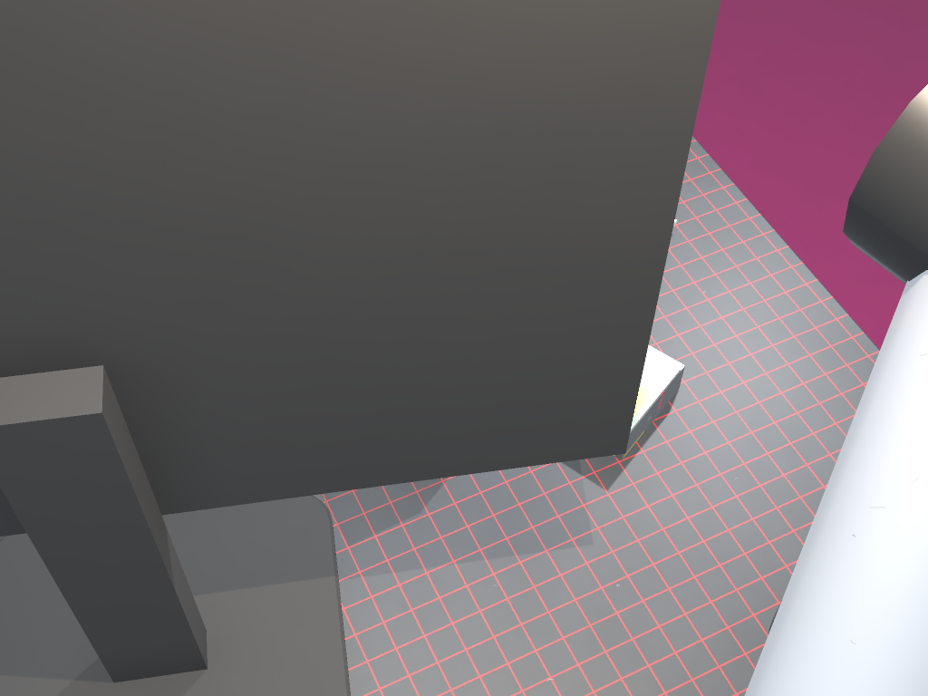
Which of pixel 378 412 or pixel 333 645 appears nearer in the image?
pixel 378 412

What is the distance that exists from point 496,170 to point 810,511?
1.424ft

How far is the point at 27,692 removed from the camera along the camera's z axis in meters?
0.705

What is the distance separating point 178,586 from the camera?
645 mm

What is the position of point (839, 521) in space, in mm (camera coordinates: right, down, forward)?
(107, 50, 343)

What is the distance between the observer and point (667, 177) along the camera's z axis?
48.1 cm

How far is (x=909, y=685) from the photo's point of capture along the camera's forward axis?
1.071 feet

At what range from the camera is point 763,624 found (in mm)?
745

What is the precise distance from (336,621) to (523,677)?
0.119 meters

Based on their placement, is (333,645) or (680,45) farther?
(333,645)

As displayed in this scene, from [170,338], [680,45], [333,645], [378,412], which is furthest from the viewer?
[333,645]

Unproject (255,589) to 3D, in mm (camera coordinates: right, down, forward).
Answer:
(-130, 150, 746)

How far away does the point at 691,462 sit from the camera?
2.679 ft

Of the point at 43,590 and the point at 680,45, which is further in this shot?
the point at 43,590

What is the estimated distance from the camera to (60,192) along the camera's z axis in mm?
436

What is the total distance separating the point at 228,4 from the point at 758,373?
573 mm

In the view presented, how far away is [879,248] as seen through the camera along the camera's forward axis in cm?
35.4

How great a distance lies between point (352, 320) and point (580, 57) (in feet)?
0.523

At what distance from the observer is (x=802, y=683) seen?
33.8 cm

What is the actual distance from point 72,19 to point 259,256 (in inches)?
5.01

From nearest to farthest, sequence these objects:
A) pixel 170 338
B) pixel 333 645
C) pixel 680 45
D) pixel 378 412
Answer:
pixel 680 45, pixel 170 338, pixel 378 412, pixel 333 645

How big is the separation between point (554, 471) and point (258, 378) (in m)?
0.318

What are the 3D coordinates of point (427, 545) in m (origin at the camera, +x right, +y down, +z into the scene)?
(-0.024, 0.128, 0.777)
